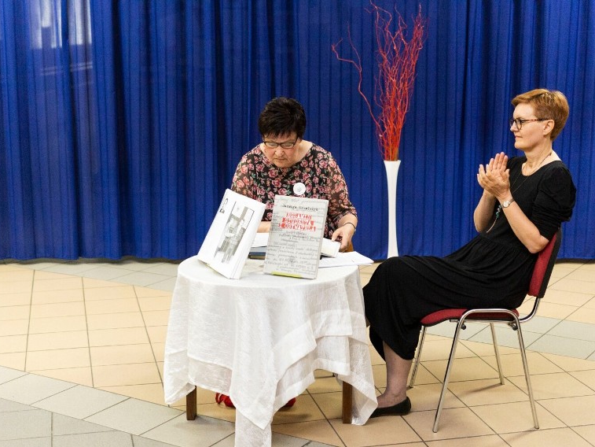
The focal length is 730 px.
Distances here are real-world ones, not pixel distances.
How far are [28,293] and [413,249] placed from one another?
2.71m

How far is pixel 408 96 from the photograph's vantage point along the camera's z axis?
518 centimetres

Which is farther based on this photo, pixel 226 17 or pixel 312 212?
pixel 226 17

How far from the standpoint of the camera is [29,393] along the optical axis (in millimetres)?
3048

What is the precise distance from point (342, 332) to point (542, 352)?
1.50m

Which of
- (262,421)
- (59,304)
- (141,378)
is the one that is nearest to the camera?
(262,421)

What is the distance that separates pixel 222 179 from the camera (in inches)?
212

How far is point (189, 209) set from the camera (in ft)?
17.7

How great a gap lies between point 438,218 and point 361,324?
2.92 meters

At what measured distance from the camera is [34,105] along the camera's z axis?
17.2 ft

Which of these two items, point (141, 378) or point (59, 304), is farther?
point (59, 304)

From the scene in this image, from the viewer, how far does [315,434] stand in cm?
269

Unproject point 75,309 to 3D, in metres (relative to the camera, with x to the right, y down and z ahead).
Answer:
(-1.30, 0.50, 4.24)

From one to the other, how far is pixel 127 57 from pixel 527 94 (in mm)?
3247

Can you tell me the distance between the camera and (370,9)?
5146mm

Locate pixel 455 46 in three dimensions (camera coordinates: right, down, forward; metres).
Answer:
(1.13, -1.26, 5.17)

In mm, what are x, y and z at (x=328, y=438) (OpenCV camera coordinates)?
(112, 786, 2650)

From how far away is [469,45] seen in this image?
5170 millimetres

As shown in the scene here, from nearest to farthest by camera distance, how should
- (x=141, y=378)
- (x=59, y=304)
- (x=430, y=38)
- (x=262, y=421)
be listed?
(x=262, y=421) < (x=141, y=378) < (x=59, y=304) < (x=430, y=38)

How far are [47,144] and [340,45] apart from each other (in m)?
2.24

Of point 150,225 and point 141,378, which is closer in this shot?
point 141,378

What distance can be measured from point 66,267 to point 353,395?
317cm

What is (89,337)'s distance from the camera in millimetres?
3775
